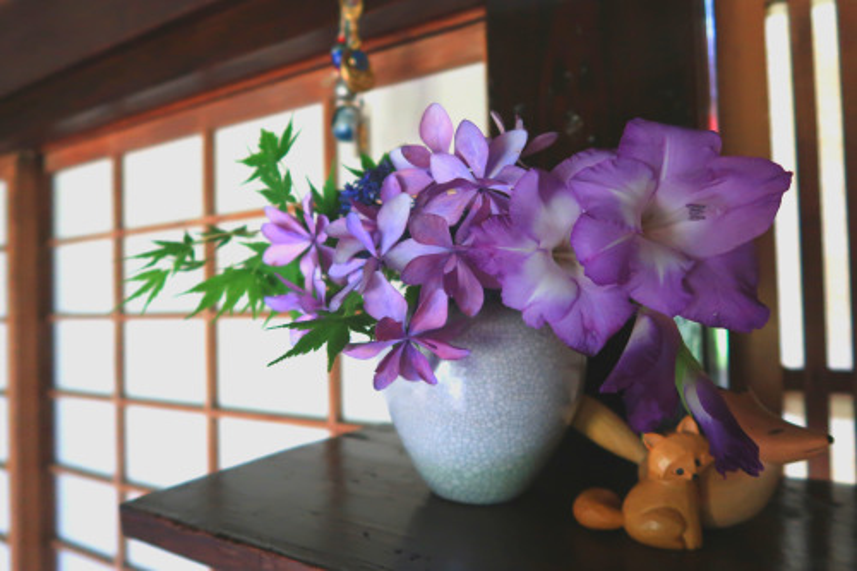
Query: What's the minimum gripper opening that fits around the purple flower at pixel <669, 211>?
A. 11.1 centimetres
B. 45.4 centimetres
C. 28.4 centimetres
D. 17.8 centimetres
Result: A
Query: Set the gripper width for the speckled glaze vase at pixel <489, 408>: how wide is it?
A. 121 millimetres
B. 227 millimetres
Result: A
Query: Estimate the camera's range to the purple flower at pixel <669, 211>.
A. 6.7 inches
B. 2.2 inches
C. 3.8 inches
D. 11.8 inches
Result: D
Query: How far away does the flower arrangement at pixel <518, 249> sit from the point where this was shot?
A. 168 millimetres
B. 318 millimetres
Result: B
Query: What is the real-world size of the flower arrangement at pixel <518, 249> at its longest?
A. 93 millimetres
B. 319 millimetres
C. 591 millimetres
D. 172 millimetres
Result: B
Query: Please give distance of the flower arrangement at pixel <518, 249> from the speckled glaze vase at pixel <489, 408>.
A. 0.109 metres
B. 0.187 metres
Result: A
